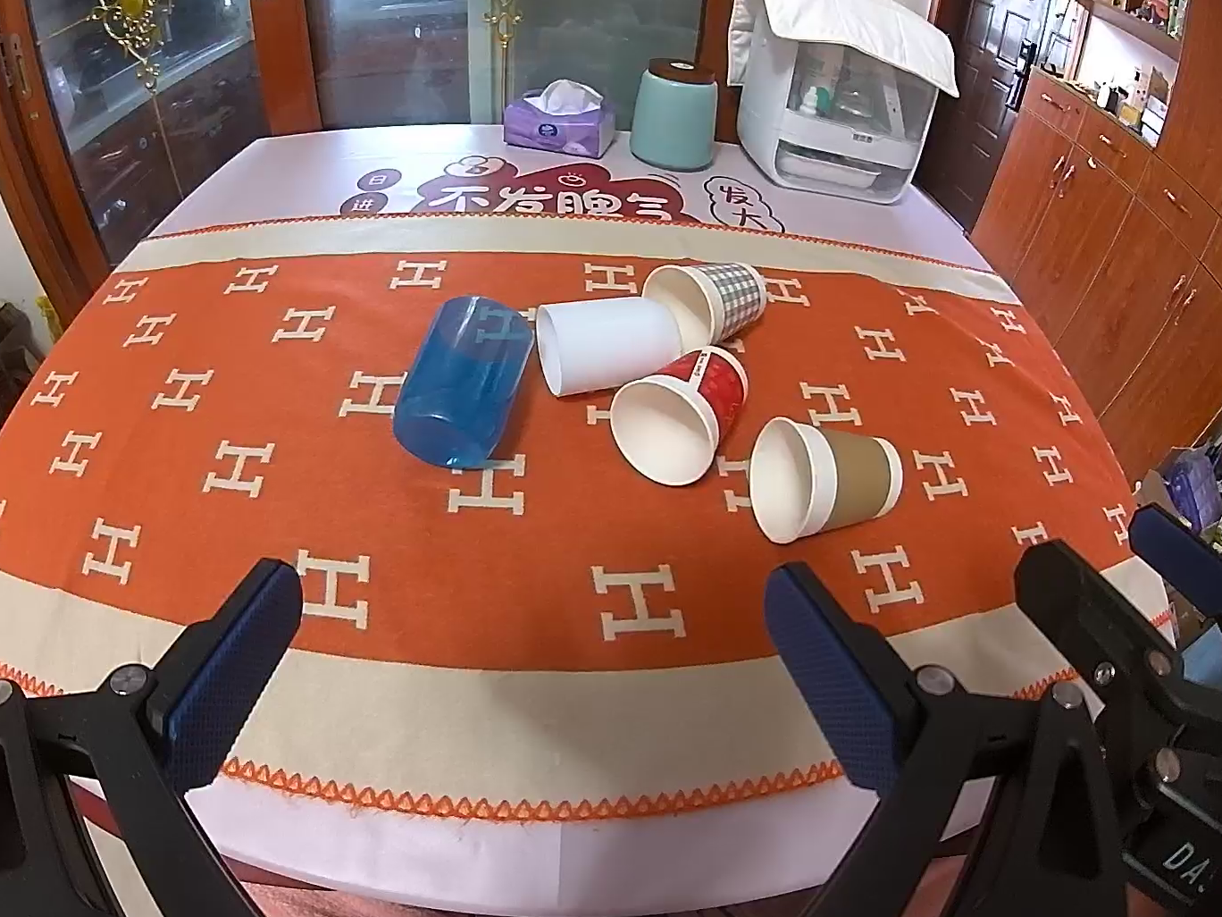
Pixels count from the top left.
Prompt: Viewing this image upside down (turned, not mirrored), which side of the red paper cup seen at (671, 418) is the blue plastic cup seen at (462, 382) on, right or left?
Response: Right

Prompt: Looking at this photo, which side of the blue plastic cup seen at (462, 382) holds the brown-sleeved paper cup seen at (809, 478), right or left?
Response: Right

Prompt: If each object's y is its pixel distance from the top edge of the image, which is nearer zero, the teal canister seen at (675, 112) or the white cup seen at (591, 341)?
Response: The teal canister

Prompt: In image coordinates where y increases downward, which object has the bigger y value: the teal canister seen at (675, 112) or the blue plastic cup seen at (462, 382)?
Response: The blue plastic cup

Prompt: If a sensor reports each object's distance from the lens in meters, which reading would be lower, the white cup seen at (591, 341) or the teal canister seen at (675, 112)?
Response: The white cup

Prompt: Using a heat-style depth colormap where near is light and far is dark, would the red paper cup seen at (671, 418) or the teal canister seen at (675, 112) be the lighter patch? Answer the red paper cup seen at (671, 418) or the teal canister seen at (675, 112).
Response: The red paper cup

